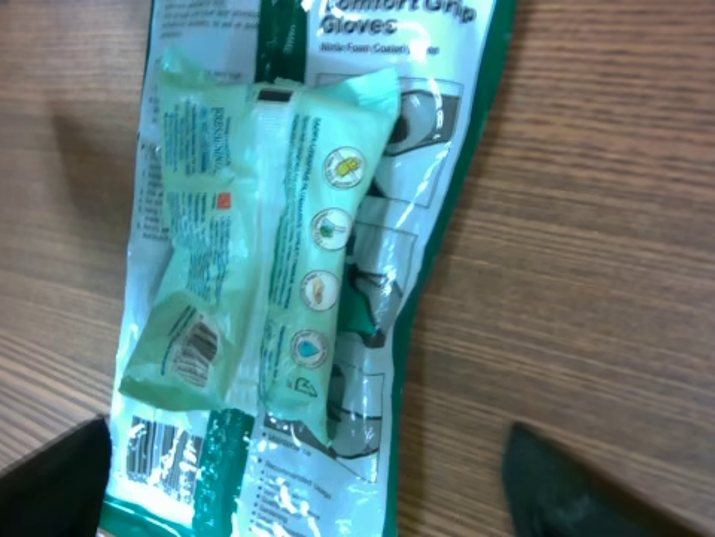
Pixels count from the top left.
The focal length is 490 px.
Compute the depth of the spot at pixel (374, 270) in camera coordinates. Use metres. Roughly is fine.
0.16 metres.
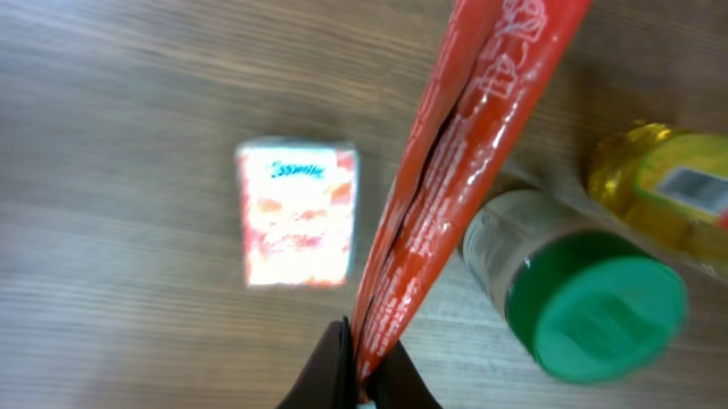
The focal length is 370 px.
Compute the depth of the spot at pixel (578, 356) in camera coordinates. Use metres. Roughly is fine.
0.16 metres.
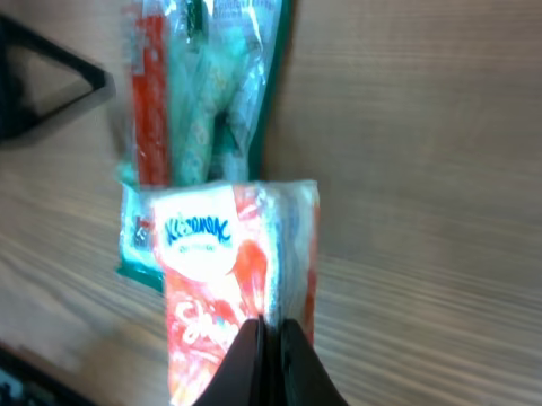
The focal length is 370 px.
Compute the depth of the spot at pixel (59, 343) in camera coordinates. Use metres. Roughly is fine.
0.42 metres.
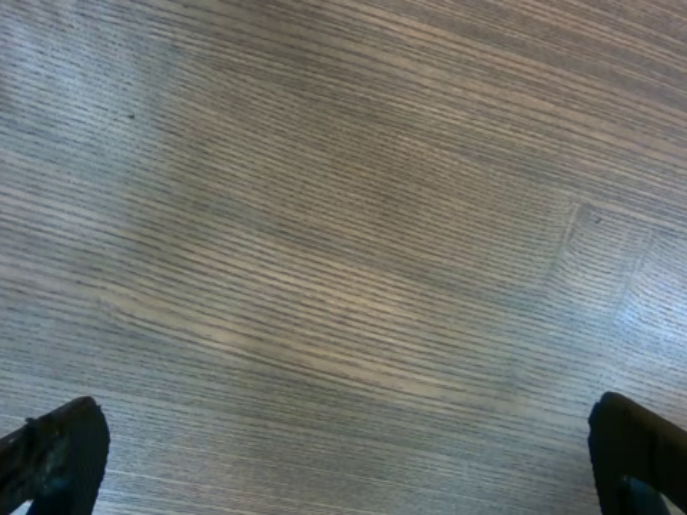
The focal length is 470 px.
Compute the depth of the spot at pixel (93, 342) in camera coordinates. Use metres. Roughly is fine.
0.17 metres.
